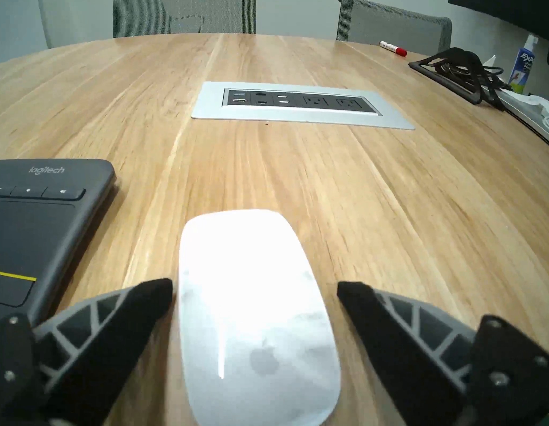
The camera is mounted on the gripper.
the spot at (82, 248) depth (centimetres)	12.9
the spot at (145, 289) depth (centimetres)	9.3
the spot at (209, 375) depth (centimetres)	8.6
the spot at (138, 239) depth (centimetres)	13.8
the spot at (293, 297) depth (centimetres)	10.5
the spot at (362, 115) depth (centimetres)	29.5
